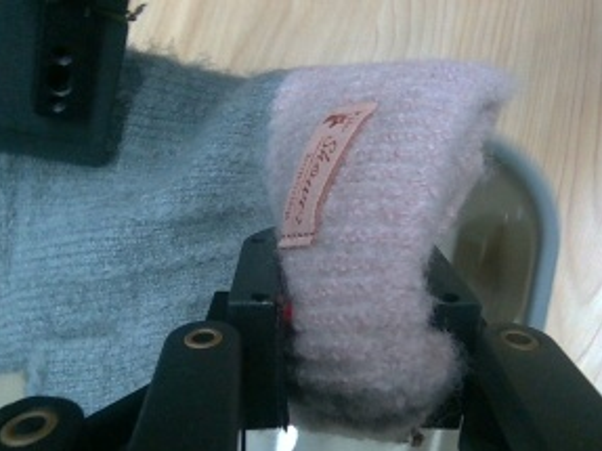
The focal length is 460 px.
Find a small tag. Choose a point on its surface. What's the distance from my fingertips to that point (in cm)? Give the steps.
Where the fingertips would meet: at (330, 282), depth ~ 11.4 cm
Small tag: at (324, 173), depth ~ 8.4 cm
Forward = object depth - fingertip depth = 8.4 - 11.4 = -3.0 cm
Right of the fingertips ~ -0.4 cm
Down from the fingertips ~ -2.2 cm
Total distance = sqrt(forward**2 + right**2 + down**2) = sqrt((-3.0)**2 + (-0.4)**2 + (-2.2)**2) = 3.7 cm
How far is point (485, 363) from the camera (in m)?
0.070
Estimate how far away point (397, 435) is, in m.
0.080
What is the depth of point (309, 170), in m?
0.086
